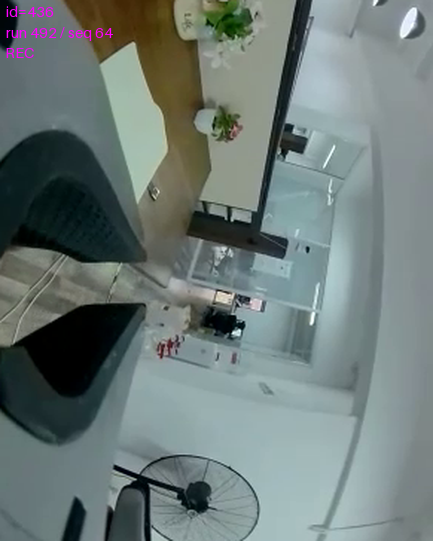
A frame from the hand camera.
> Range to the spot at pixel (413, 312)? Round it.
1.5 metres
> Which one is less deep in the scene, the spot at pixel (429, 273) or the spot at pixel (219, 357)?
the spot at pixel (429, 273)
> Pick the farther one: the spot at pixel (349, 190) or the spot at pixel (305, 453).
the spot at pixel (349, 190)
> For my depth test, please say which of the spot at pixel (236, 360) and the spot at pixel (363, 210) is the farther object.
the spot at pixel (363, 210)
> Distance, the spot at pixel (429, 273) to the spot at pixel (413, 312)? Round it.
0.5 metres
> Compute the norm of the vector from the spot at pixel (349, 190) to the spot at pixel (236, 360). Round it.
3.8 metres
